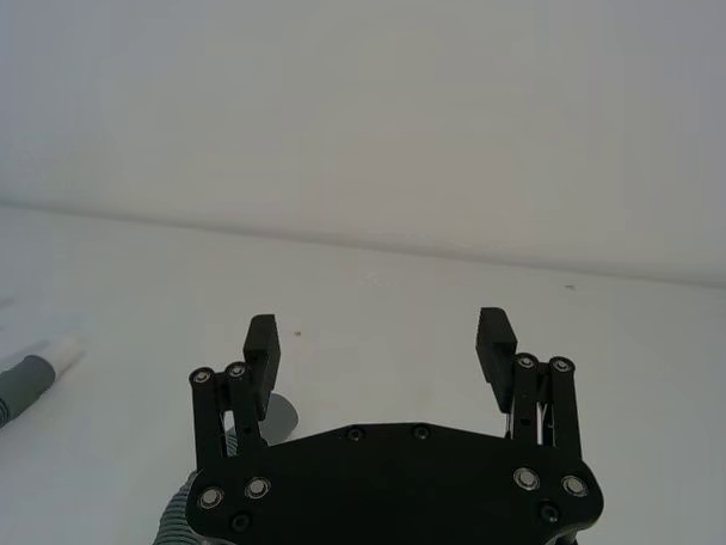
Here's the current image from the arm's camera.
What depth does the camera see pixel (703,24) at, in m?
0.383
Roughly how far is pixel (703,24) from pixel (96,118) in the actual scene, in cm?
59.4
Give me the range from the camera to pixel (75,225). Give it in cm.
53.5
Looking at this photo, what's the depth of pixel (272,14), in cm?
42.7
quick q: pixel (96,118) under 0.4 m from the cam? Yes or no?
no
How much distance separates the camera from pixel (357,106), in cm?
46.0
